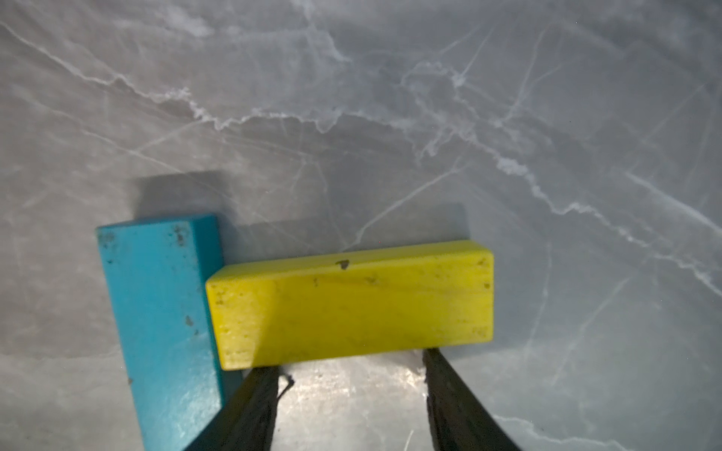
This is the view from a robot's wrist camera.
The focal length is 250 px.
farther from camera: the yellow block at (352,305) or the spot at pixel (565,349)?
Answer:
spot at pixel (565,349)
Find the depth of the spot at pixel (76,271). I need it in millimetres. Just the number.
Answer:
92
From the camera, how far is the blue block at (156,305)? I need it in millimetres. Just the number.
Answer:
79
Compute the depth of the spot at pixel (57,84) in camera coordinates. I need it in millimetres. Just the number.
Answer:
83
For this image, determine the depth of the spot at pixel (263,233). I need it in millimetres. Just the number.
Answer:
91
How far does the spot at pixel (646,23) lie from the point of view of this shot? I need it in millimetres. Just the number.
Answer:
85
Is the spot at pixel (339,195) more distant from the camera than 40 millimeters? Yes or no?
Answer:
Yes.
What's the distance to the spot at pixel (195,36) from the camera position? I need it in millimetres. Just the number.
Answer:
82
